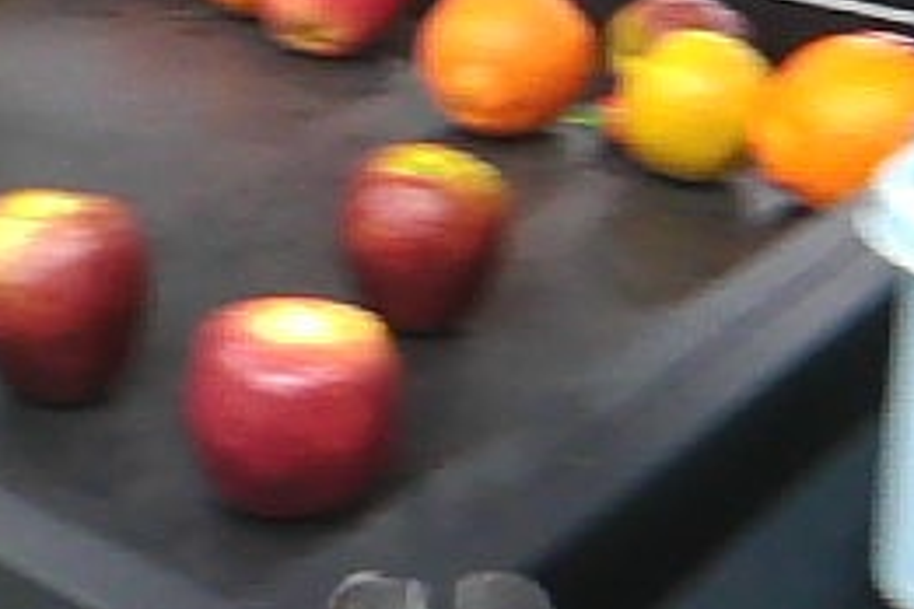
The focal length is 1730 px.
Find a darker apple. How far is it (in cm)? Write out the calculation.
Pixel: (425, 204)
Endpoints: (425, 145), (425, 330)
Size in pixels = 330 − 145 = 185 px
Physical size ≈ 8.1 cm
Distance = focal length × physical size / size in pixels = 1730 × 8.1 / 185 = 75.7 cm
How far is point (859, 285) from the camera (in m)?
0.677
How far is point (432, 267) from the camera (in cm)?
73.8
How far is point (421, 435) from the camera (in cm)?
69.1
